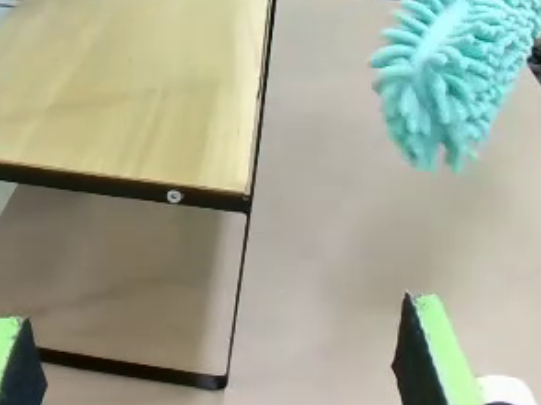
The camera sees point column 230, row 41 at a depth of 47 cm.
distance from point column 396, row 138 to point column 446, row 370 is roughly 30 cm
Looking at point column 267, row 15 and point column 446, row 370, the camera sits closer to point column 446, row 370.
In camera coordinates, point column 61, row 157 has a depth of 33 cm.
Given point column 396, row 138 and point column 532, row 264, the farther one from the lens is point column 532, row 264.
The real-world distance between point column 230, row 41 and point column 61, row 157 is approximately 19 cm.
